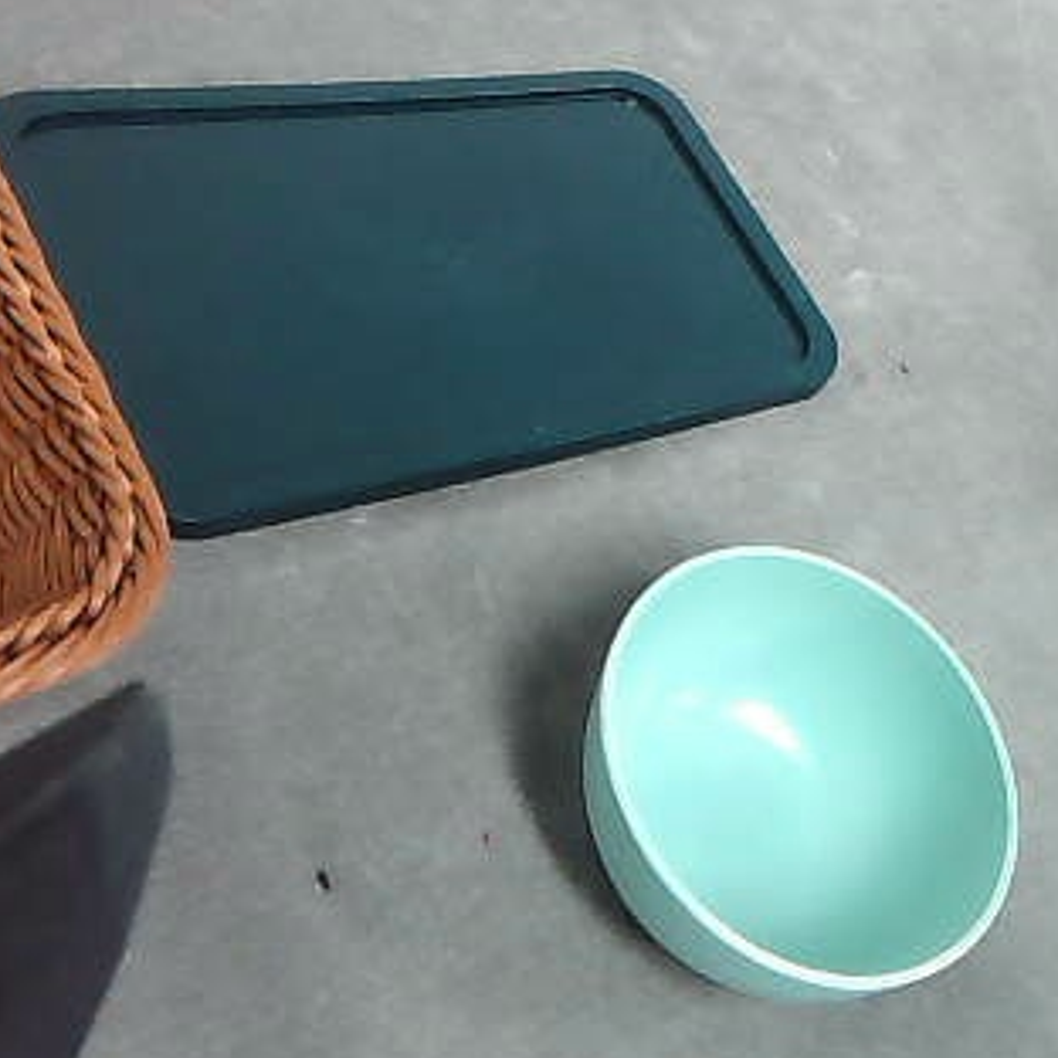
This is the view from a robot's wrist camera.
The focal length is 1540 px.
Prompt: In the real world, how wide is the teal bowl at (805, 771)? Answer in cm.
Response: 11.9cm

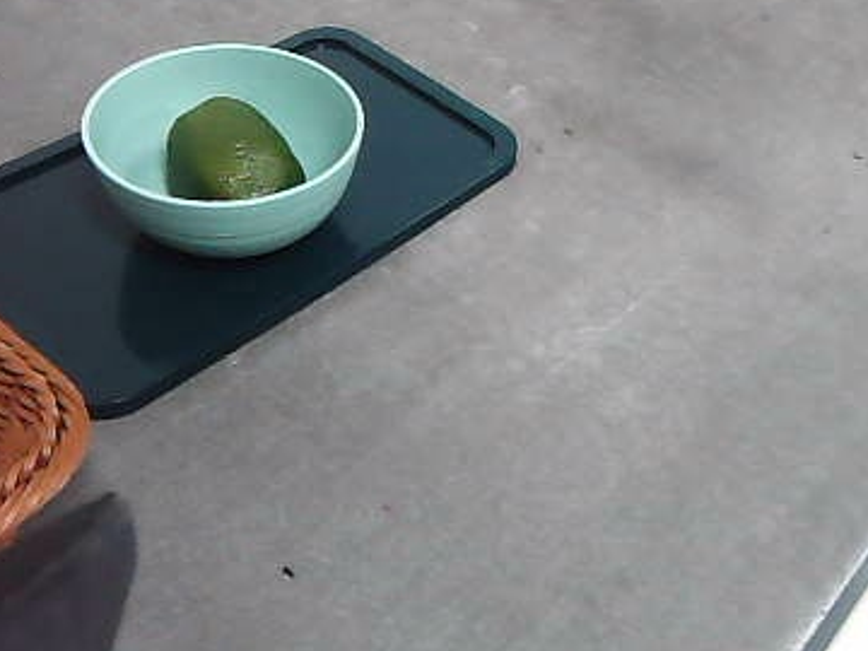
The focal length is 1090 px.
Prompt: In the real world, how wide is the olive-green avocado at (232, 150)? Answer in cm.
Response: 5.4cm

